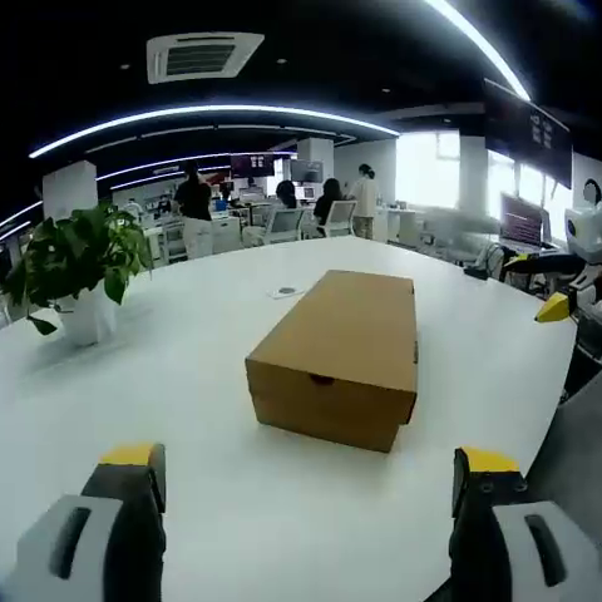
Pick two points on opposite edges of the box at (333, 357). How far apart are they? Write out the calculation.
Actual span: about 15.2 cm
Opposite edges: (256, 347), (416, 368)
Span in pixels = sqrt((416 - 256)^2 + (368 - 347)^2) = 161 px
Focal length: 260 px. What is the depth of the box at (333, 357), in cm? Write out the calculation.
Distance from the camera = focal length * actual span / span in pixels = 260 * 15.2 / 161 = 24.5 cm
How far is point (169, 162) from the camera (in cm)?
469.4
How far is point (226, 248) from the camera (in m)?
2.89
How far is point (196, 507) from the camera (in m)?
0.19
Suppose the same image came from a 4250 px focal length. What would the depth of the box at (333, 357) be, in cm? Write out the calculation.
Distance from the camera = focal length * actual span / span in pixels = 4250 * 15.2 / 161 = 401.2 cm
